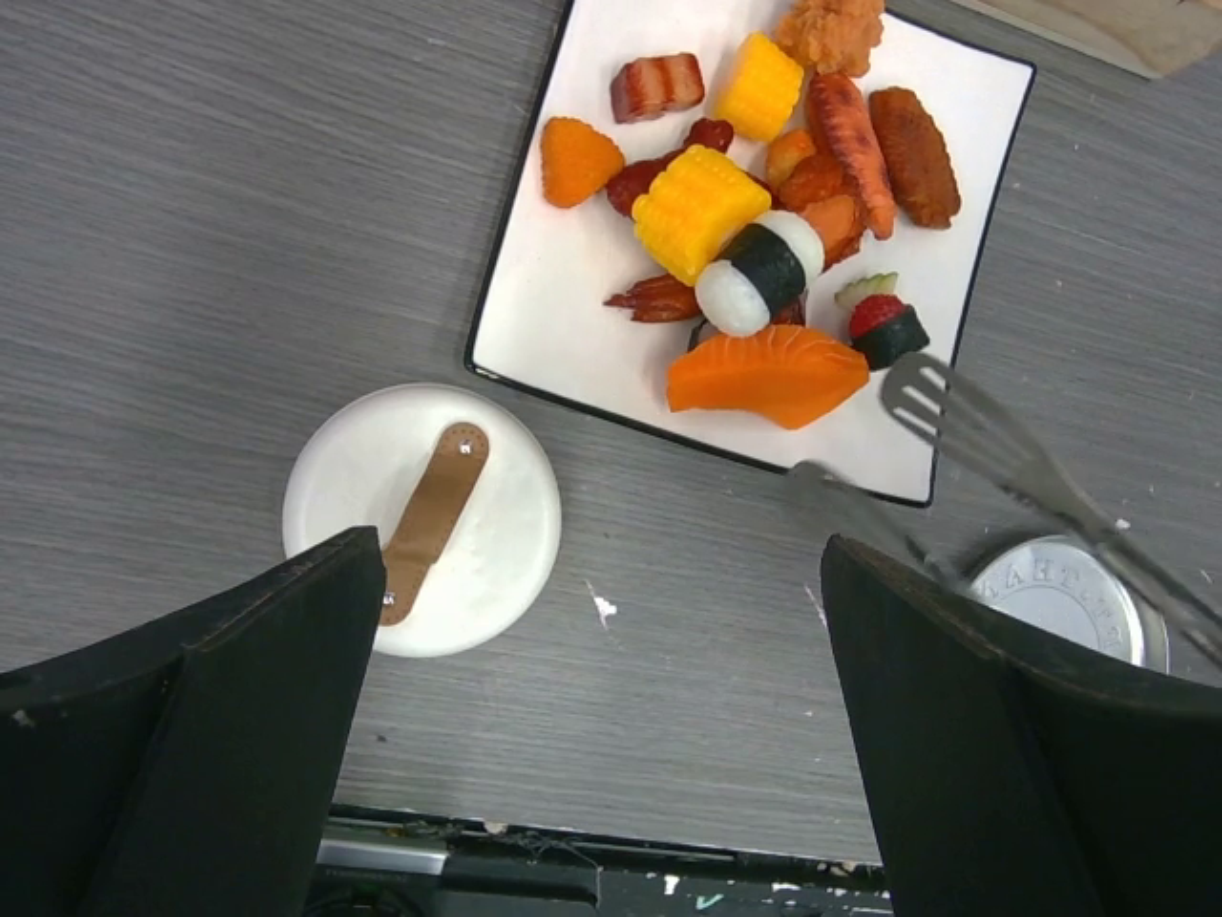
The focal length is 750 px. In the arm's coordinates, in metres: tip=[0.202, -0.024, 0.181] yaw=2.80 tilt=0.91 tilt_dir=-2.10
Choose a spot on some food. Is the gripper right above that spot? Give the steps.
Food: pixel (923, 182)
Spot straight below the gripper: (514, 505)
Error right in the picture ≈ 0.177 m
Error up in the picture ≈ 0.142 m
Picture right, in the arm's axes = (cos(yaw), sin(yaw)) = (cos(2.80), sin(2.80)) = (-0.942, 0.335)
Picture up, in the arm's axes = (-sin(yaw), cos(yaw)) = (-0.335, -0.942)
Move = error right × picture right + error up × picture up = 0.177 × (-0.942, 0.335) + 0.142 × (-0.335, -0.942) = (-0.214, -0.074) m
Target = tip + move = (0.202, -0.024) + (-0.214, -0.074) = (-0.012, -0.098) m
Distance to move = √((-0.214)² + (-0.074)²) = 0.226 m
Lined up (within 0.02 m)? 0.226 ≥ 0.02, so no
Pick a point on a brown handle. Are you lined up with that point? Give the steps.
Brown handle: pixel (461, 457)
Spot straight below the gripper: (514, 505)
Error right in the picture ≈ -0.022 m
Error up in the picture ≈ 0.019 m
Picture right, in the arm's axes = (cos(yaw), sin(yaw)) = (cos(2.80), sin(2.80)) = (-0.942, 0.335)
Picture up, in the arm's axes = (-sin(yaw), cos(yaw)) = (-0.335, -0.942)
Move = error right × picture right + error up × picture up = -0.022 × (-0.942, 0.335) + 0.019 × (-0.335, -0.942) = (0.014, -0.025) m
Target = tip + move = (0.202, -0.024) + (0.014, -0.025) = (0.216, -0.049) m
Distance to move = √(0.014² + (-0.025)²) = 0.029 m
Lined up (within 0.02 m)? 0.029 ≥ 0.02, so no
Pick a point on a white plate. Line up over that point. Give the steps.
White plate: pixel (545, 335)
Spot straight below the gripper: (514, 505)
Error right in the picture ≈ 0.012 m
Error up in the picture ≈ 0.068 m
Picture right, in the arm's axes = (cos(yaw), sin(yaw)) = (cos(2.80), sin(2.80)) = (-0.942, 0.335)
Picture up, in the arm's axes = (-sin(yaw), cos(yaw)) = (-0.335, -0.942)
Move = error right × picture right + error up × picture up = 0.012 × (-0.942, 0.335) + 0.068 × (-0.335, -0.942) = (-0.034, -0.060) m
Target = tip + move = (0.202, -0.024) + (-0.034, -0.060) = (0.168, -0.084) m
Distance to move = √((-0.034)² + (-0.060)²) = 0.069 m
Lined up before moving (within 0.02 m)? 0.069 ≥ 0.02, so no
